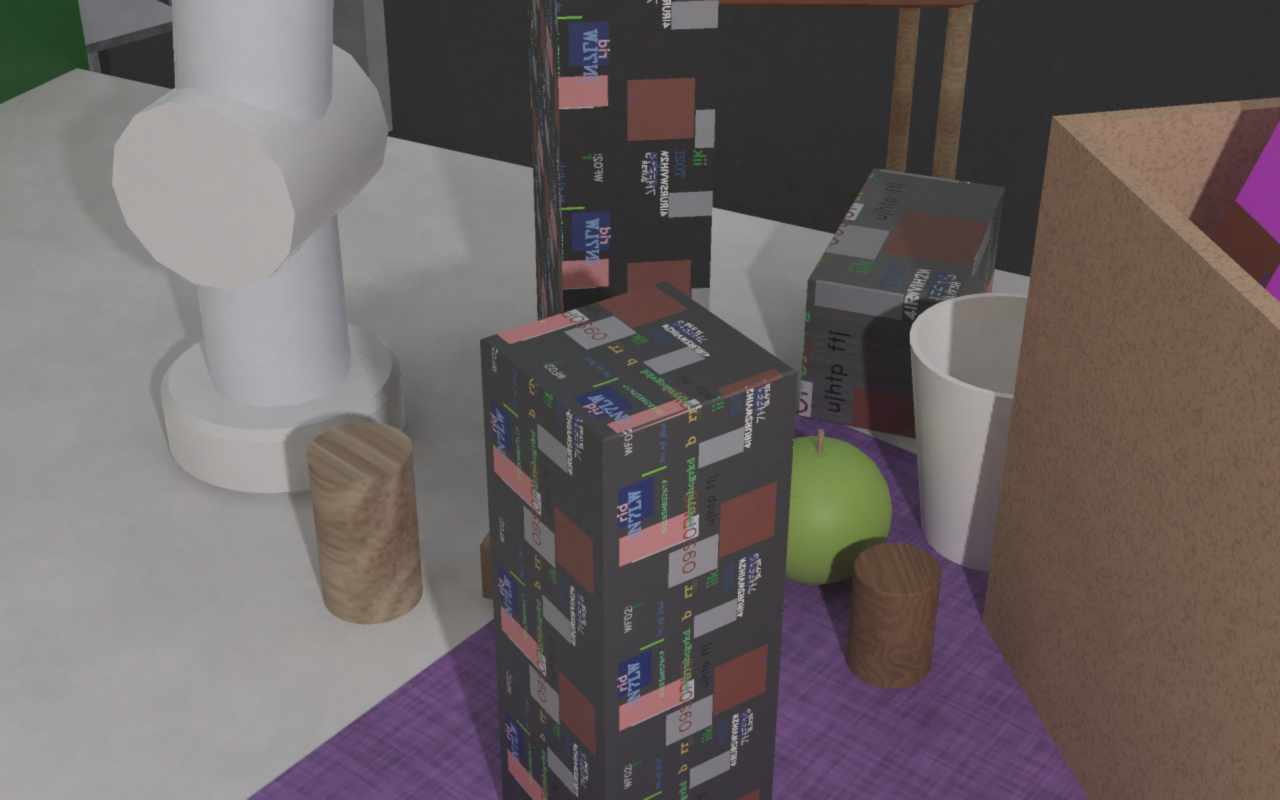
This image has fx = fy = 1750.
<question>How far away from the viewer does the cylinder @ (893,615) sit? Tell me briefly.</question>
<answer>Looks like 25.8 in.</answer>
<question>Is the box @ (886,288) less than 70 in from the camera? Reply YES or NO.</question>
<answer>YES</answer>
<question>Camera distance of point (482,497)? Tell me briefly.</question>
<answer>Maybe 30.9 in.</answer>
